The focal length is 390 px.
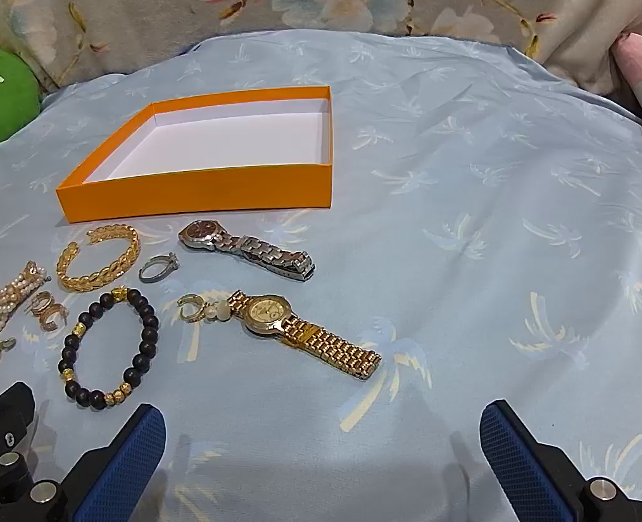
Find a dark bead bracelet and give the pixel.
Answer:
[113,346]

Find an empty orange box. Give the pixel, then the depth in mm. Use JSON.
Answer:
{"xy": [195, 191], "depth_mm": 250}

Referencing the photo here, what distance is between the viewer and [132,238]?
0.791ft

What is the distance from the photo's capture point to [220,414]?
0.469ft

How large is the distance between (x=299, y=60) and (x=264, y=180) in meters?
0.370

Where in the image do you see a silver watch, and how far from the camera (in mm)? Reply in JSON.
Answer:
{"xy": [252, 248], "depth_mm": 215}

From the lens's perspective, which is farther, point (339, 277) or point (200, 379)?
point (339, 277)

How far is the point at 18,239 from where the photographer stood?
0.254m

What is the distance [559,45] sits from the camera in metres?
0.521

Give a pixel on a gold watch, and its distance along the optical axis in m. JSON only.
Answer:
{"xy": [309, 334], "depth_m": 0.171}

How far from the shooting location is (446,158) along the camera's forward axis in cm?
31.9

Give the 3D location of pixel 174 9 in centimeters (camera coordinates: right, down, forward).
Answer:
(-25.0, -44.3, 54.4)

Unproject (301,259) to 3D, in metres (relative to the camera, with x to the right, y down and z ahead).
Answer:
(-0.010, -0.001, 0.203)

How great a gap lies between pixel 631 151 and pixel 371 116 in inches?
14.75

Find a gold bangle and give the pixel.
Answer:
(100,258)

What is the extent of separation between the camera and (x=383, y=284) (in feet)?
0.659

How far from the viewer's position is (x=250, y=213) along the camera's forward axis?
258 millimetres

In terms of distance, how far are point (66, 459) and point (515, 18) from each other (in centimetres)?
78.7

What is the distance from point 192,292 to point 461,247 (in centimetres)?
15.6

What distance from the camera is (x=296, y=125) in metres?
0.384

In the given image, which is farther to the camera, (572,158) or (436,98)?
(436,98)

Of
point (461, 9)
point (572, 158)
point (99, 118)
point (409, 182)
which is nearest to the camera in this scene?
point (409, 182)
